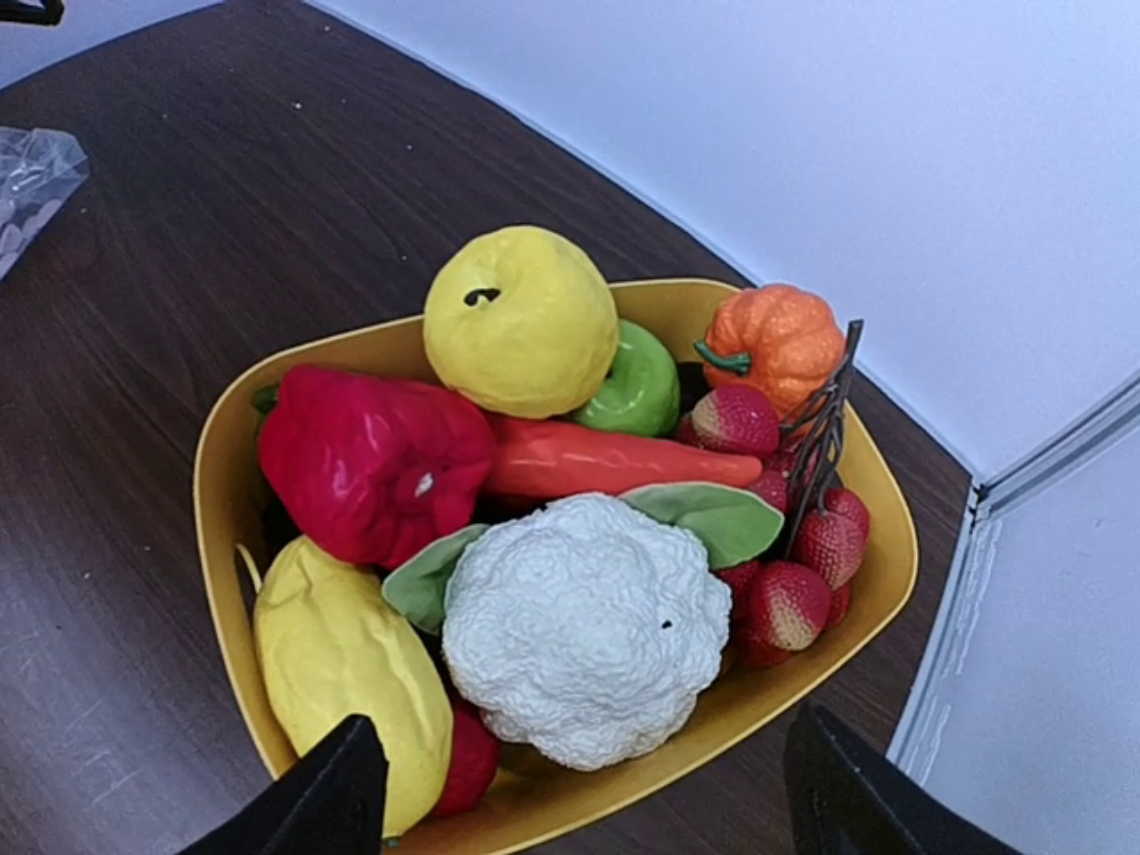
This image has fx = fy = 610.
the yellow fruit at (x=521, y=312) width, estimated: 73 mm
